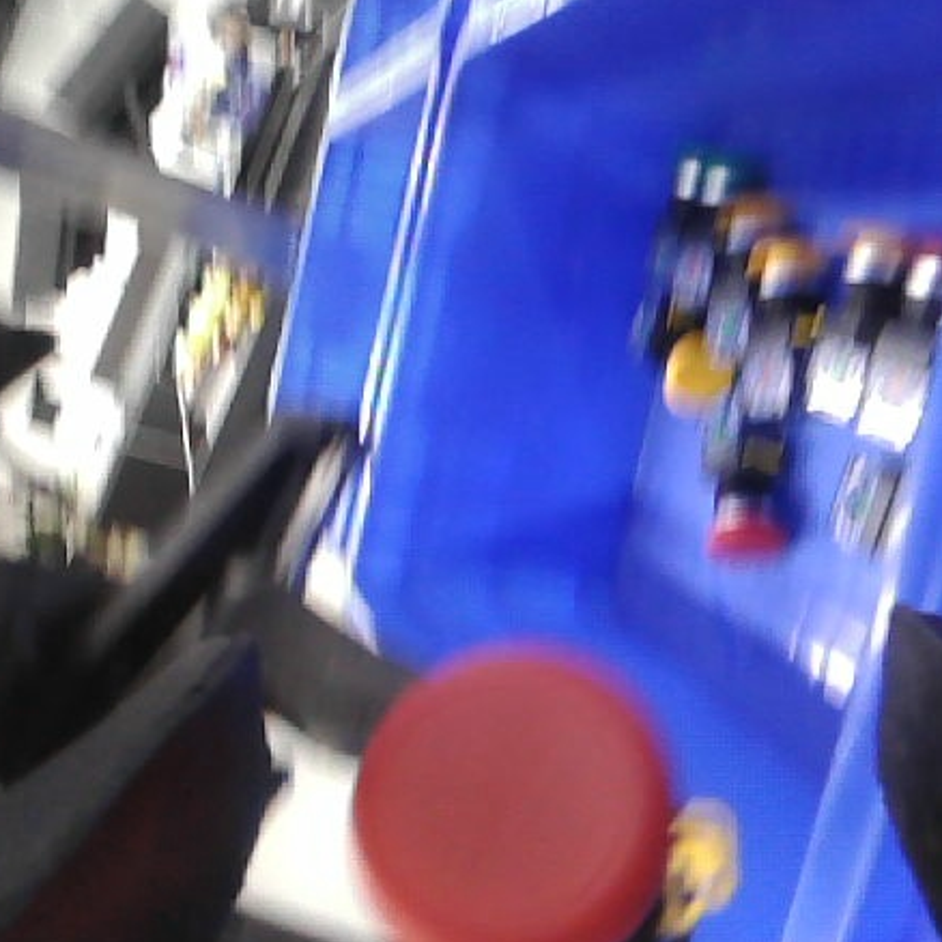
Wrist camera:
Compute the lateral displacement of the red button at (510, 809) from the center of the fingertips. 0.7 centimeters to the left.
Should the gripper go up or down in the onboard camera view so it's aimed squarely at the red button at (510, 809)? Down.
